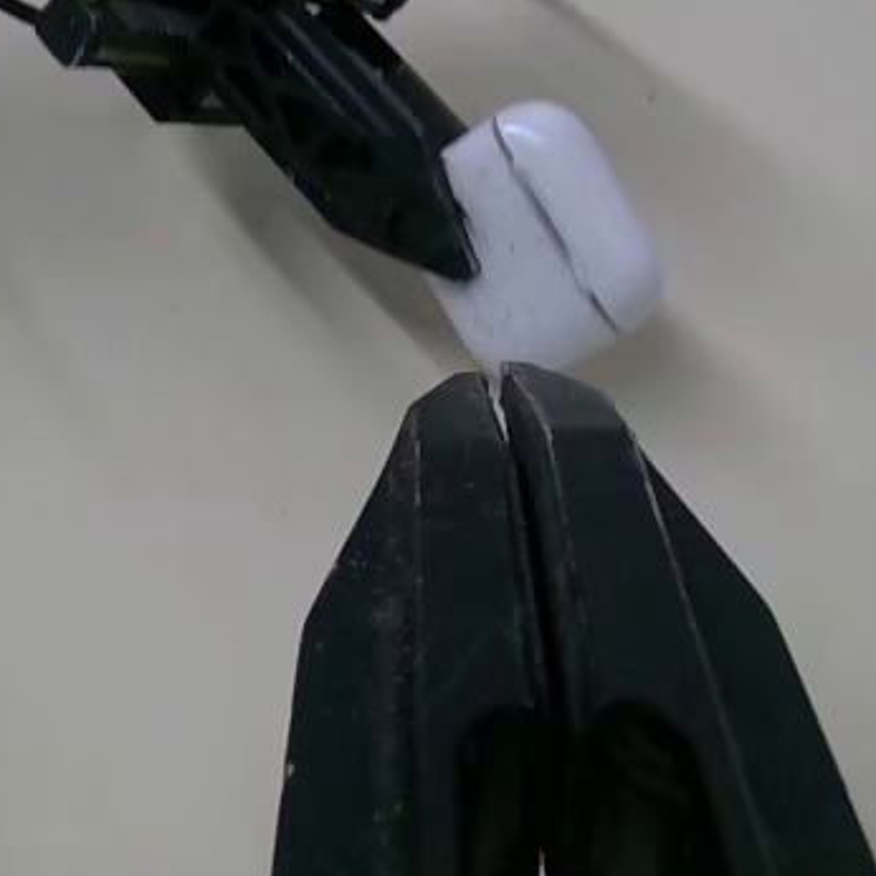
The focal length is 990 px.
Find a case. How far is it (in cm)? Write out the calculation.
Pixel: (555, 244)
Endpoints: (467, 132), (592, 353)
Size in pixels = √((592 − 467)² + (353 − 132)²) = 254 px
Physical size ≈ 5.0 cm
Distance = focal length × physical size / size in pixels = 990 × 5.0 / 254 = 19.5 cm
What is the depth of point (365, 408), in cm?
22.7
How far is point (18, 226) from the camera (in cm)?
27.6
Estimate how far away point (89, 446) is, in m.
0.228
